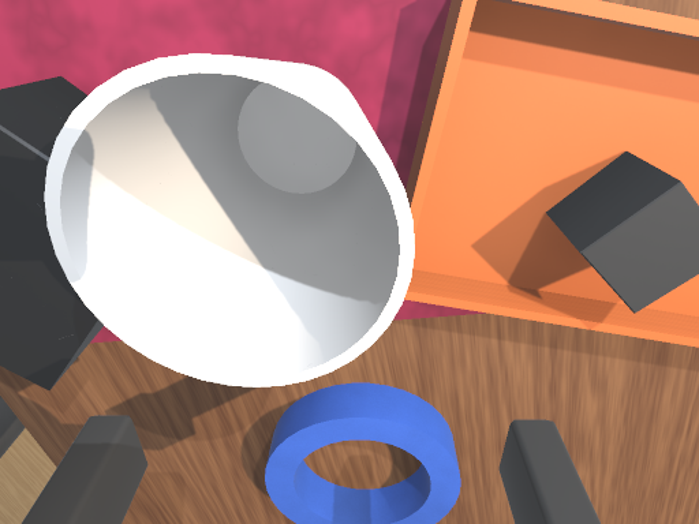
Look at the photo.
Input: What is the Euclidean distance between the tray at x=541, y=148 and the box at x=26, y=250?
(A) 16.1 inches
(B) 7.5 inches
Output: B
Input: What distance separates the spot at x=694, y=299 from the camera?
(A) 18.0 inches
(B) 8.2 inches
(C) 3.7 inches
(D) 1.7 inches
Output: B
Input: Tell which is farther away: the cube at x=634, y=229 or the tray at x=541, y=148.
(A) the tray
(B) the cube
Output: A
